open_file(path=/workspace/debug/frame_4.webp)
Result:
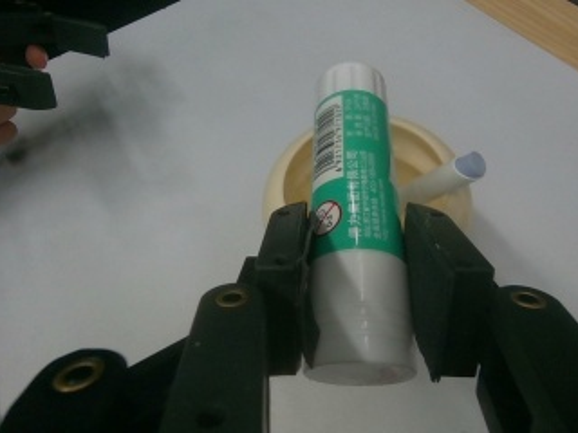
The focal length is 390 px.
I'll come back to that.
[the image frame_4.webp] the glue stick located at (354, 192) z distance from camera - 9.9 centimeters
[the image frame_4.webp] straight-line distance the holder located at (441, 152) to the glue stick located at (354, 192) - 10.8 centimeters
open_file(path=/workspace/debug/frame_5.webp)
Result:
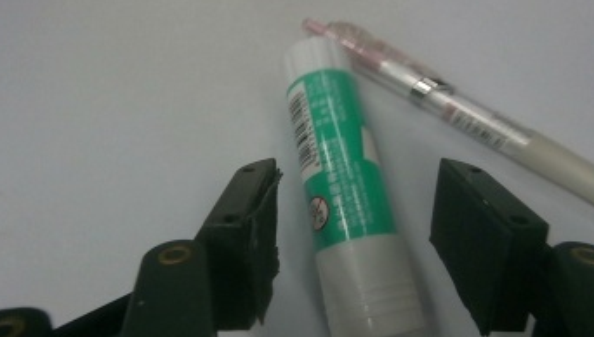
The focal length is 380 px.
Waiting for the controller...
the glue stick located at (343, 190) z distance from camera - 11.0 centimeters
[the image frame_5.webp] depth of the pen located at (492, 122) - 12.7 centimeters
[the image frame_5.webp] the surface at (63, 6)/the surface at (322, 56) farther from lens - the surface at (63, 6)
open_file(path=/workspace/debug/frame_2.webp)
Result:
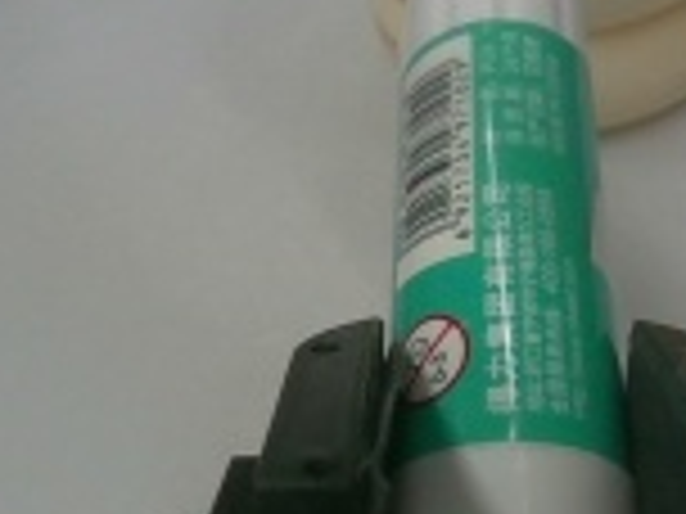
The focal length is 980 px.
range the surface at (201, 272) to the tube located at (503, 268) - 15.6 centimeters
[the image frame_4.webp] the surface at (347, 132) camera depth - 11.3 centimeters
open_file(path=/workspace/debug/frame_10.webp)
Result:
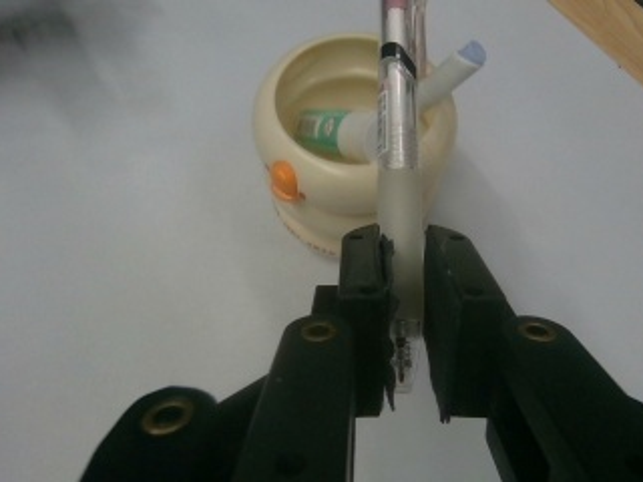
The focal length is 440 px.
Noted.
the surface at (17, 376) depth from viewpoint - 26.4 centimeters
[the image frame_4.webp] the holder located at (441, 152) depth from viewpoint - 18.7 centimeters
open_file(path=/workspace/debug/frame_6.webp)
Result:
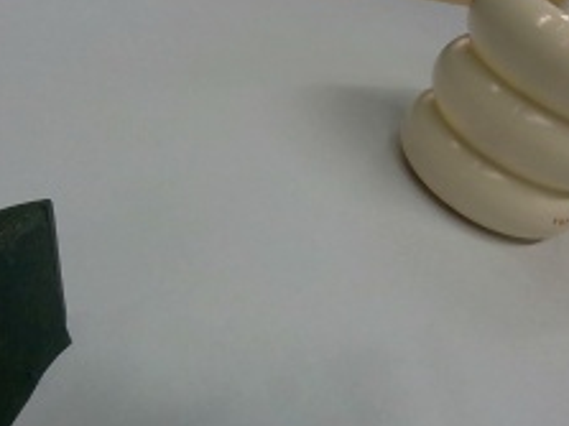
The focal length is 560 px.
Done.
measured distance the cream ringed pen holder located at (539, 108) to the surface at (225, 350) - 16.5 centimeters
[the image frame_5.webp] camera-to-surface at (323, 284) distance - 10.8 centimeters
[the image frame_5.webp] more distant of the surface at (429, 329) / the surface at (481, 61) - the surface at (481, 61)
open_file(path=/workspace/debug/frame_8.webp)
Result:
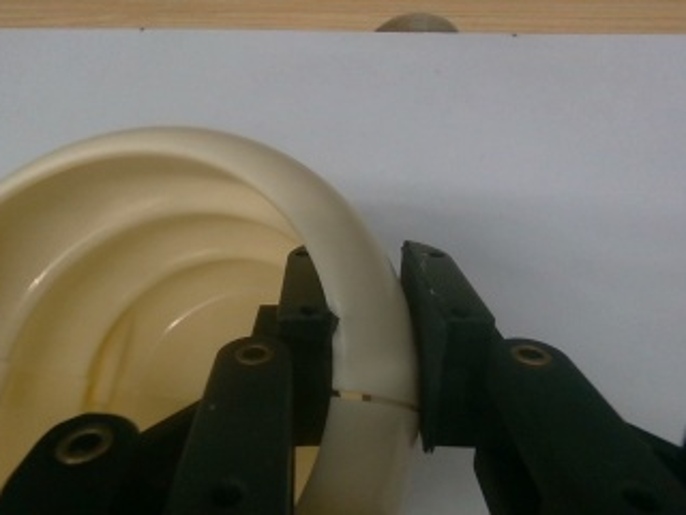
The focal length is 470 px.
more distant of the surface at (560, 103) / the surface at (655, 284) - the surface at (560, 103)
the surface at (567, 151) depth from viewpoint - 19.4 centimeters
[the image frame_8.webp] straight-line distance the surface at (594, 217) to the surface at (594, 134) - 4.0 centimeters
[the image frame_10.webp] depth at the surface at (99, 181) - 31.2 centimeters
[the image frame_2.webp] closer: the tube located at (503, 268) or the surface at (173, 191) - the tube located at (503, 268)
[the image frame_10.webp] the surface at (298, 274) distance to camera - 28.0 centimeters
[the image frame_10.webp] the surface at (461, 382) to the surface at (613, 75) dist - 36.6 centimeters
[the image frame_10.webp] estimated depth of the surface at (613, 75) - 33.0 centimeters
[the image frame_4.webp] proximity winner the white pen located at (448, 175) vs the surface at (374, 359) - the surface at (374, 359)
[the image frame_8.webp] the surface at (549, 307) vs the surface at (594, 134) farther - the surface at (594, 134)
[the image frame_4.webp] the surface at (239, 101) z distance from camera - 36.3 centimeters
